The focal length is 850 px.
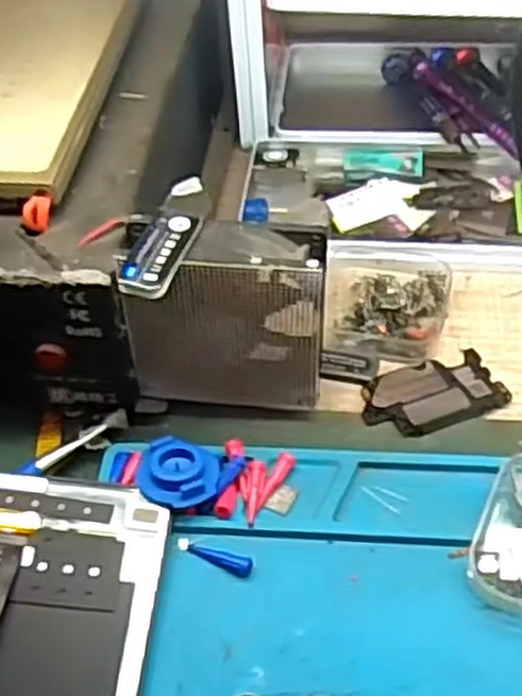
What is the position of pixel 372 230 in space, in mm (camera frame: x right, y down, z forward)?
(60, -64, 464)

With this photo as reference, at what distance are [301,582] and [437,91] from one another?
12.43 inches

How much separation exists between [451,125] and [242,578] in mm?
293

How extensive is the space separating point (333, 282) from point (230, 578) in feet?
0.574

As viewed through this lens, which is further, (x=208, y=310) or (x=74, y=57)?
(x=74, y=57)

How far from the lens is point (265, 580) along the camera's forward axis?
325 millimetres

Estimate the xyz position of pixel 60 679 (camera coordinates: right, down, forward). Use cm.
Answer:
(-7.0, 11.6, 29.0)

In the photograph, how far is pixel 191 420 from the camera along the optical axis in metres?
0.381

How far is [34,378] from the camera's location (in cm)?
36.6

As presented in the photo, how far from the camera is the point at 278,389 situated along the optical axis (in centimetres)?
36.8

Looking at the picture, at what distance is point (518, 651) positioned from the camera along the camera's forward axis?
0.981 feet

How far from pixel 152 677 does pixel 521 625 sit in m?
0.135

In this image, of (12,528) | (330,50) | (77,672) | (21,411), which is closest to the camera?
(77,672)

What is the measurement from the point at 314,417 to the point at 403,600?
9.5 centimetres

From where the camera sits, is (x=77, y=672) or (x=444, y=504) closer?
(x=77, y=672)

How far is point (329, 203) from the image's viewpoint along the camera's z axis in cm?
47.7

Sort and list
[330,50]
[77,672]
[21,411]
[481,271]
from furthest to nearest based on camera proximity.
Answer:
[330,50]
[481,271]
[21,411]
[77,672]

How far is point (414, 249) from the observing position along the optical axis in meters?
0.446

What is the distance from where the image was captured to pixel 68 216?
34.7cm

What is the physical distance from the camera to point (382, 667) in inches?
11.77

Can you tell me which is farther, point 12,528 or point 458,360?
point 458,360

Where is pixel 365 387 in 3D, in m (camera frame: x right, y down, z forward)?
(0.048, 0.018, 0.393)

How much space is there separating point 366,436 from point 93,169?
165mm
